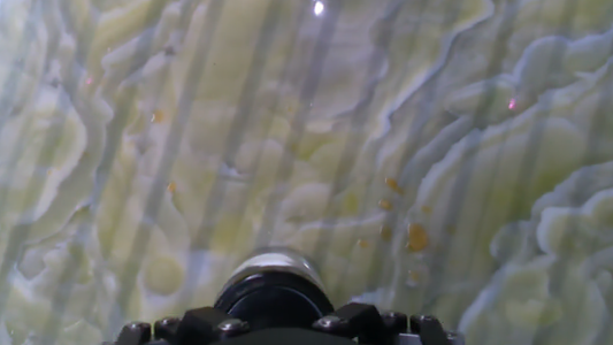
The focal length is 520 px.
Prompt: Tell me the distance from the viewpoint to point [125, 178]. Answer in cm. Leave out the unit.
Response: 34.9

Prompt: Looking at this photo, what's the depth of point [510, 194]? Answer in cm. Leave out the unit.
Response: 35.9

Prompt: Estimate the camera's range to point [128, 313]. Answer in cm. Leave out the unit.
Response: 34.5

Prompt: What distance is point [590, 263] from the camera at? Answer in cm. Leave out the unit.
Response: 35.8

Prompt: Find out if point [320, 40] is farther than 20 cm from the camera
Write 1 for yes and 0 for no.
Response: 1

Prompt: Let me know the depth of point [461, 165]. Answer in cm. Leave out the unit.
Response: 35.8

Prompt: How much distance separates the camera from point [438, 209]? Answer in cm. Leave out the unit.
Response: 35.6

